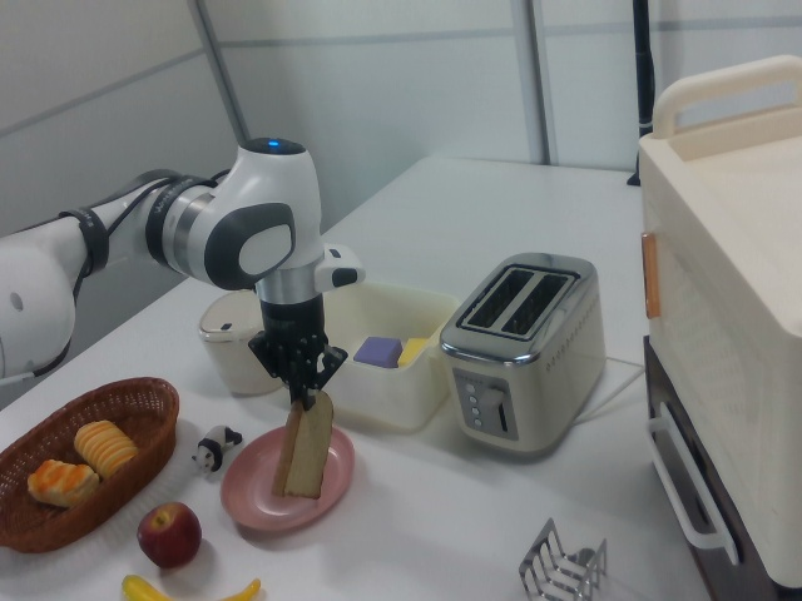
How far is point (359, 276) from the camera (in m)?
0.899
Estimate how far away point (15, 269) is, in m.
0.587
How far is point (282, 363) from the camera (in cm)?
95.6
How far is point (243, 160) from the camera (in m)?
0.785
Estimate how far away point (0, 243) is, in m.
0.626
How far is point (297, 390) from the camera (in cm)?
99.4
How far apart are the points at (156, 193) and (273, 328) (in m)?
0.210
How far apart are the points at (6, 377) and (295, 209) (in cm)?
33.1
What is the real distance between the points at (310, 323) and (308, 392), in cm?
11.9
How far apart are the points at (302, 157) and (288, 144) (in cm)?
2.3
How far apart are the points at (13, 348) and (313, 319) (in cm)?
37.9
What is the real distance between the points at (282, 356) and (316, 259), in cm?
15.4
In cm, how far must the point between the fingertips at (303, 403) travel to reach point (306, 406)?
1.7
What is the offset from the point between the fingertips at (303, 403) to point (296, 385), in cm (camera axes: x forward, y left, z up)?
-1.7, 0.8, 2.7
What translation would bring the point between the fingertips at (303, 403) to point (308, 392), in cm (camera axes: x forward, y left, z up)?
-2.6, -1.0, 1.8
